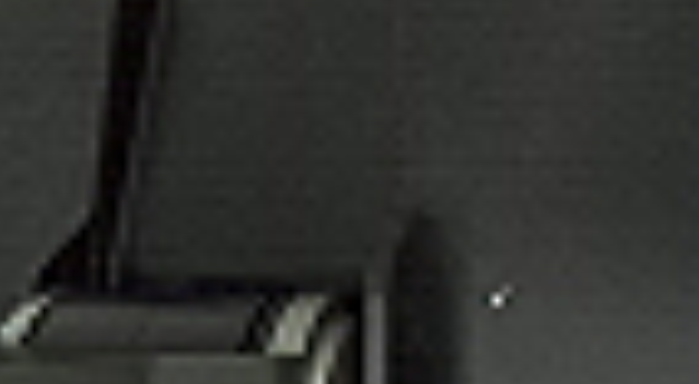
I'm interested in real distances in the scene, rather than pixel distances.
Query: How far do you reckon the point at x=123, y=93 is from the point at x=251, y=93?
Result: 8.3 centimetres
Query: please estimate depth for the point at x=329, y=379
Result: 36.8 centimetres
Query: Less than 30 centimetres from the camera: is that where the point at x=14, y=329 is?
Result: No
